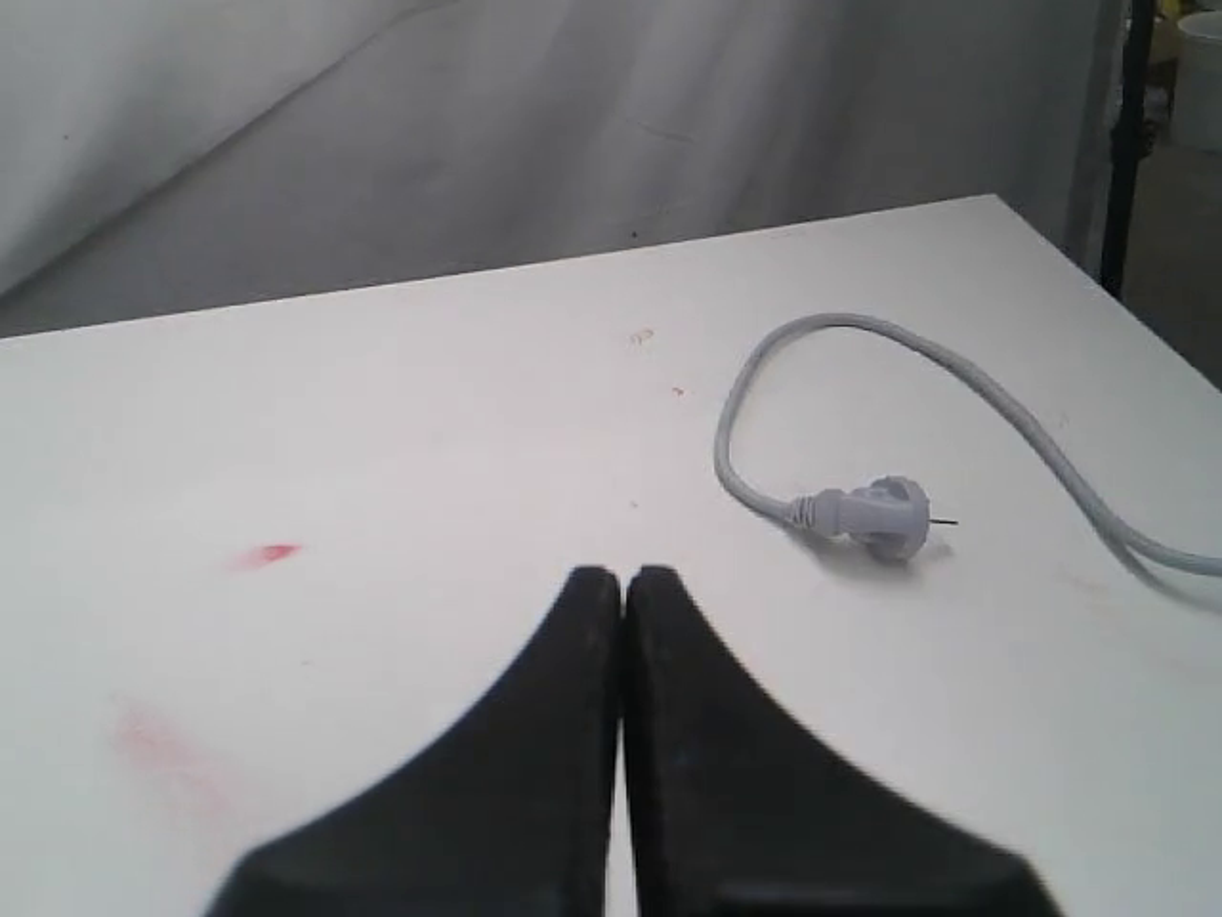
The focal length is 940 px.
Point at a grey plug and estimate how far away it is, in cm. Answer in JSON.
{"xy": [884, 516], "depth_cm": 37.9}
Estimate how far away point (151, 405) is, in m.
0.586
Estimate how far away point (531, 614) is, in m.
0.403
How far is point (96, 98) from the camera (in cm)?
85.6
